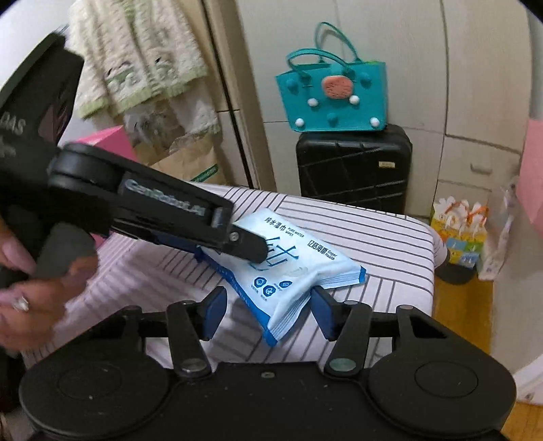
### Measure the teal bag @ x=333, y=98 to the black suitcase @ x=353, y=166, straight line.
Roughly 0.206 metres.

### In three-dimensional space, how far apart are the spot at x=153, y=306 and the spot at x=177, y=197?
Roughly 0.127 metres.

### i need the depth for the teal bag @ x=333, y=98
Roughly 0.621 metres.

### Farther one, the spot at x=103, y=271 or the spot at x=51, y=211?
The spot at x=103, y=271.

